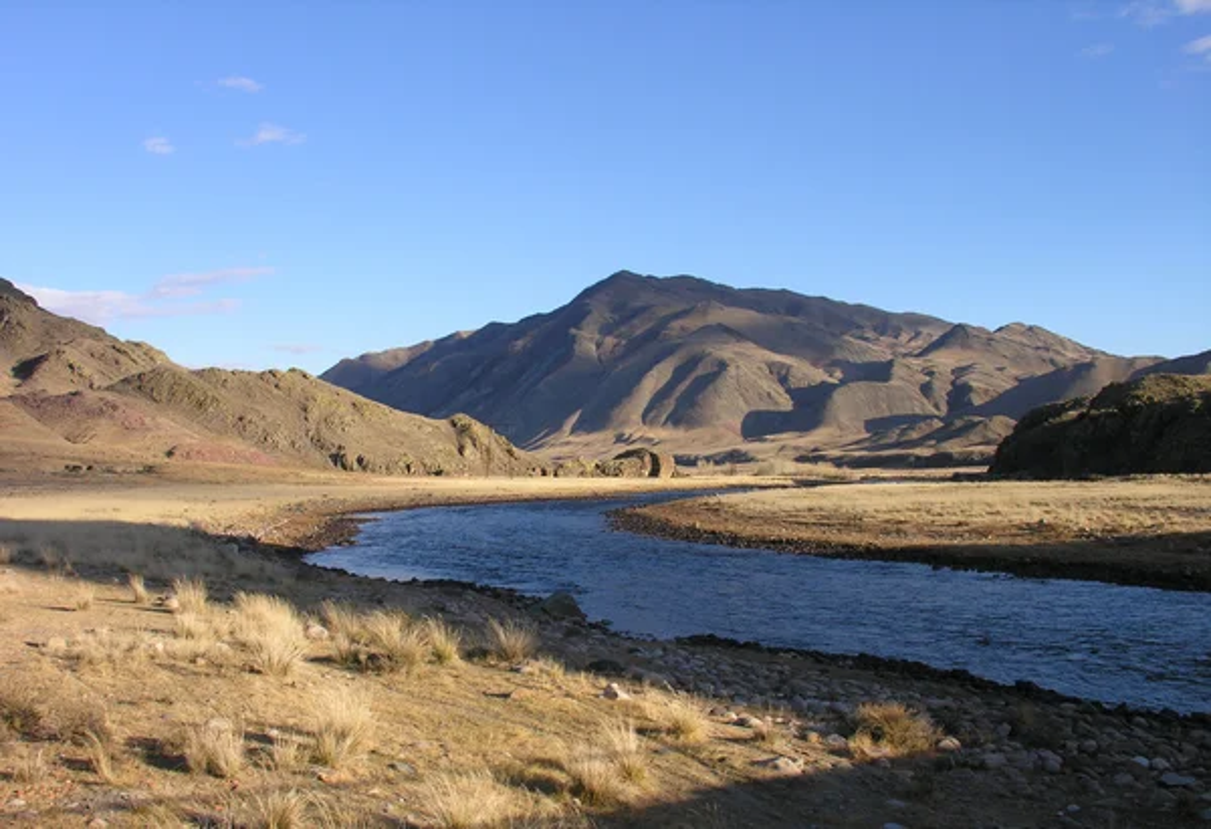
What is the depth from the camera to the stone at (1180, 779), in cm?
921.1
